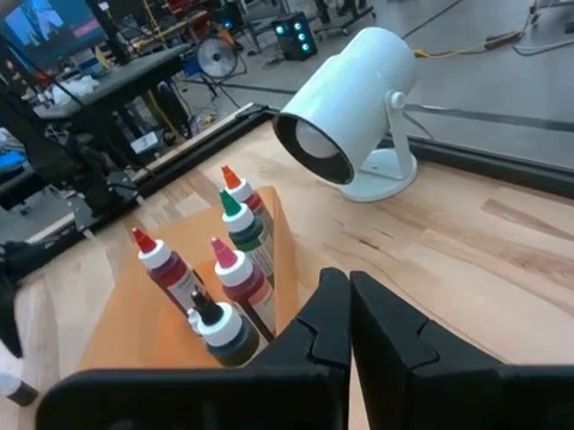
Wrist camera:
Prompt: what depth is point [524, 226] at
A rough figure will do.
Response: 34 centimeters

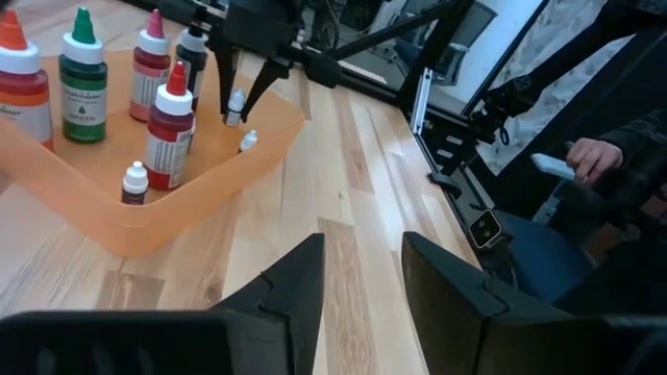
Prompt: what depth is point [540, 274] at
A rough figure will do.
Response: 110 centimeters

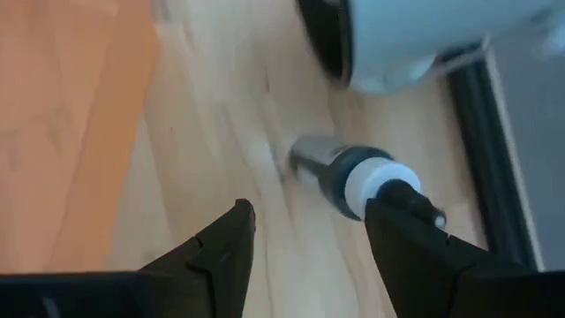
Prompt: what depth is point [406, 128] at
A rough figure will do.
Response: 21 centimeters

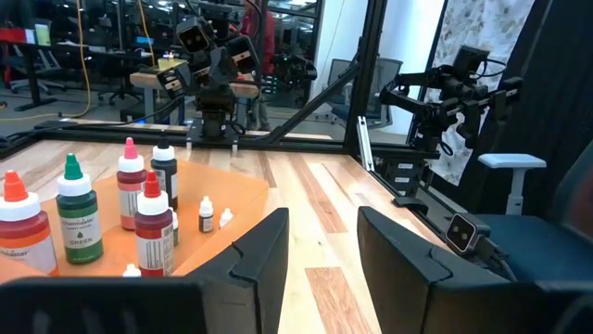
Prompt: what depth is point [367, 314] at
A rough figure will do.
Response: 31 centimeters

